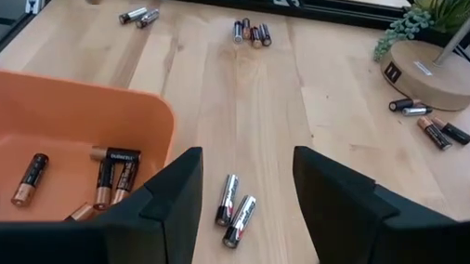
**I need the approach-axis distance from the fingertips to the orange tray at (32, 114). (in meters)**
0.184m.

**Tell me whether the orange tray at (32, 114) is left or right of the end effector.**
Left.

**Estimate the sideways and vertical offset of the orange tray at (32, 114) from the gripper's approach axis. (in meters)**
0.200m to the left / 0.059m down.

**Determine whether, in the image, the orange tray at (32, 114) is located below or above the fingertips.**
Above.

